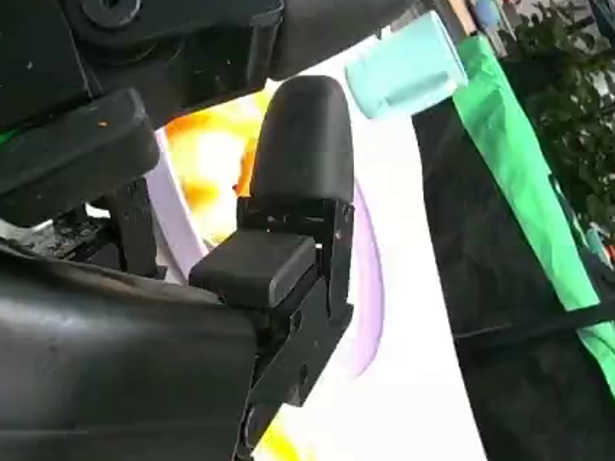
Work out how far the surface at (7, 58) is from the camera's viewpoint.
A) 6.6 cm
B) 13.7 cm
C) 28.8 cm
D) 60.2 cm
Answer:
A
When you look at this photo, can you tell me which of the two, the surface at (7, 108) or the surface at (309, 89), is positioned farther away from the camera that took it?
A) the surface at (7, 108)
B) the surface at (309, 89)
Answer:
B
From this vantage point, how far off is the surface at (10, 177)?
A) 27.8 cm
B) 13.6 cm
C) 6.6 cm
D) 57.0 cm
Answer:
C
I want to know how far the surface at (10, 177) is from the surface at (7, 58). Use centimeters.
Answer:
1.5 cm
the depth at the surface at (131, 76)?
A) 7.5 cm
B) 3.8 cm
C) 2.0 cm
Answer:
A
